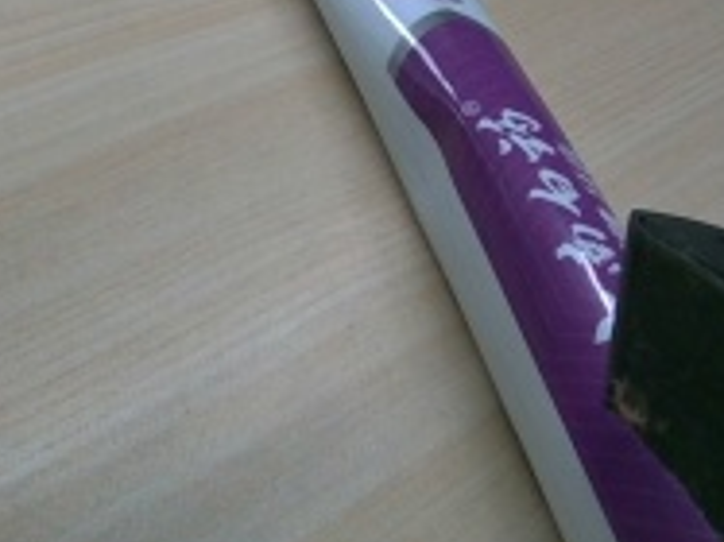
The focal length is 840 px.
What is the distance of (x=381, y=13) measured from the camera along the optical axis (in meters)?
0.17

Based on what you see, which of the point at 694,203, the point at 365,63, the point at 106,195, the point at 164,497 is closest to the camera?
the point at 164,497

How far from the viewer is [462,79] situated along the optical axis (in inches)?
6.33

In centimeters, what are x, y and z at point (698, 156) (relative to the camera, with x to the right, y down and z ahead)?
(7.6, -2.7, 20.6)

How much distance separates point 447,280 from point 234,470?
5.6cm

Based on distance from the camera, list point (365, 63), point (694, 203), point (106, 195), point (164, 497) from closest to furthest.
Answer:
point (164, 497), point (106, 195), point (365, 63), point (694, 203)

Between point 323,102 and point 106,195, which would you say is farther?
point 323,102

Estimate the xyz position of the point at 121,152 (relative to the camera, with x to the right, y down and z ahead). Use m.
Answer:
(-0.047, -0.023, 0.158)

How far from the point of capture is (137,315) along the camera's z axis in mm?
141

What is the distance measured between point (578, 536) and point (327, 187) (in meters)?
0.08

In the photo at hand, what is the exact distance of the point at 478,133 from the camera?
0.499 feet

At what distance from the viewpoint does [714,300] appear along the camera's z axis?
8.4 centimetres

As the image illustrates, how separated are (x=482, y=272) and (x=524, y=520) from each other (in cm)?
4.0

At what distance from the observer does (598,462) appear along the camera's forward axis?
0.13m

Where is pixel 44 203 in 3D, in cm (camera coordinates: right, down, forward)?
(-5.8, -1.2, 14.7)

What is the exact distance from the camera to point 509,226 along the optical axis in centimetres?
14.4

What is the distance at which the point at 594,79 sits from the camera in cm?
21.1

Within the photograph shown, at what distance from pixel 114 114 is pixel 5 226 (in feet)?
0.11

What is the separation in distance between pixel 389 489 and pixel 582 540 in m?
0.03

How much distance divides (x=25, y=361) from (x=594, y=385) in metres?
0.09

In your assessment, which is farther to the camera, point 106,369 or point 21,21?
point 21,21

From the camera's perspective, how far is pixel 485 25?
0.582 ft

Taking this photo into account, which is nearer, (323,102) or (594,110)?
(323,102)
